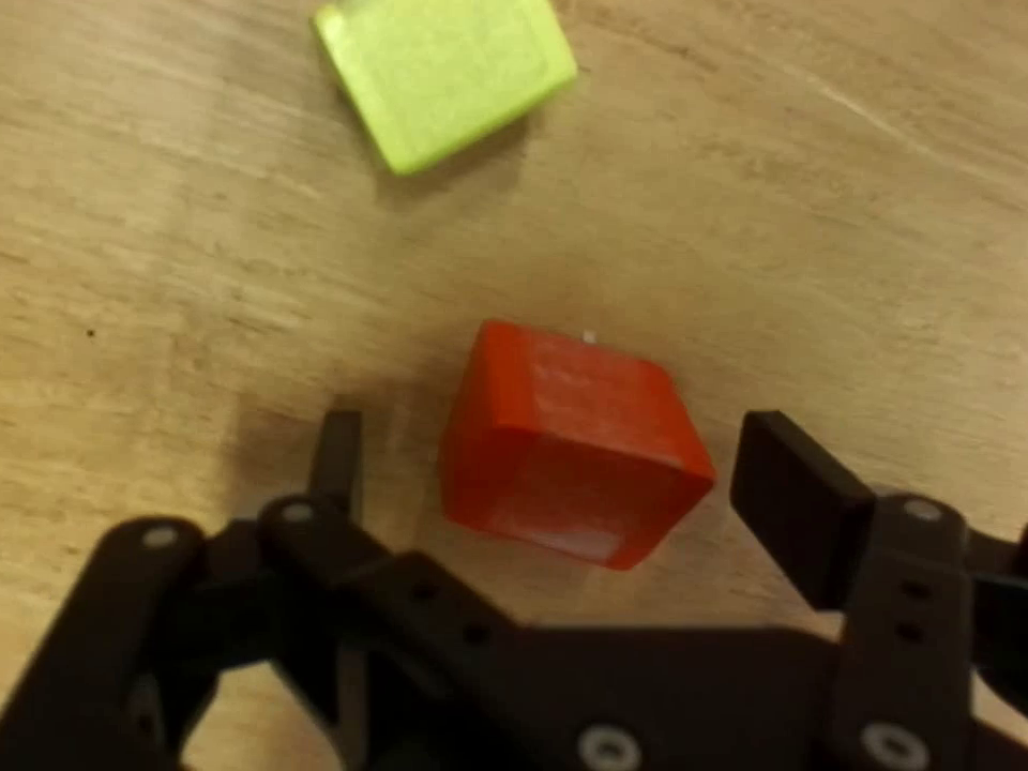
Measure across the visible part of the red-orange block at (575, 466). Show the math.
Real size ≈ 4.2 cm
Edge pixels: (552, 548), (610, 351)
Size in the image = √((610 − 552)² + (548 − 351)²) = 205 px
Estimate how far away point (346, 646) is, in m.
0.097
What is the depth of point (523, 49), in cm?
12.7
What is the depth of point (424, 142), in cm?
13.2
